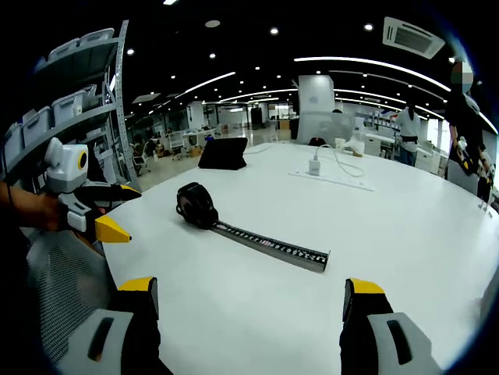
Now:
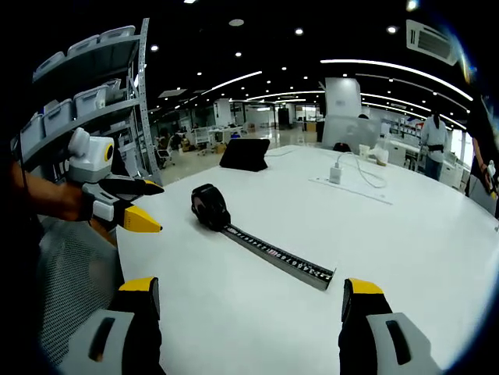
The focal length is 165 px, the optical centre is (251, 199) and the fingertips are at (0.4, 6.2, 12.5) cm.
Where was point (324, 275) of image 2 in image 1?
[319, 258]
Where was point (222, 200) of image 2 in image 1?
[209, 197]
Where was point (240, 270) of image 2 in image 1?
[235, 264]
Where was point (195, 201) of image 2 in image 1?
[181, 201]
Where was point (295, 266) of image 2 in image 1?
[289, 253]
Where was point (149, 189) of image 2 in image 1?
[126, 194]
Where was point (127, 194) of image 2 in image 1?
[104, 200]
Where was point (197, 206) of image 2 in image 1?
[184, 205]
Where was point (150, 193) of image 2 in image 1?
[127, 198]
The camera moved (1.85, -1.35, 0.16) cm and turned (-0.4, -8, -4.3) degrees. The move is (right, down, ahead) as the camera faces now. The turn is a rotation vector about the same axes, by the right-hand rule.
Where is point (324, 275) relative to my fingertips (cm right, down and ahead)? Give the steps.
Same point in image 1: (319, 258)
Lens distortion: too large to triangulate
Depth ≈ 19.6 cm
Right of the camera ≈ 10.1 cm
Down from the camera ≈ 10.6 cm
From the fingertips = (right, down, depth) − fingertips = (10.1, 10.6, 19.6) − (0.4, 6.2, 12.5) = (9.7, 4.4, 7.1) cm
Is that point where the fingertips would close? no
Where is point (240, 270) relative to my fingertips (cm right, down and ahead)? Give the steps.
Same point in image 1: (235, 264)
Lens distortion: small
Corrected for the turn = (235, 264) rotated by (0.4, 8, 4.3) degrees = (253, 262)
Disparity in x = 253 − 240 = 13 px
Pixels from centre = 253 − 251 = 2 px
Depth = (focal length × move right − pixels from centre × move ahead) / disparity = (165 × 1.85 − 2 × 0.16) / 13 = (305.25 − 0.32) / 13 = 304.93 / 13 = 23.5 cm
Right of the camera ≈ -1.7 cm
Down from the camera ≈ 10.9 cm
From the fingertips = (right, down, depth) − fingertips = (-1.7, 10.9, 23.5) − (0.4, 6.2, 12.5) = (-2.1, 4.7, 11.0) cm
Is that point where the fingertips would close? no
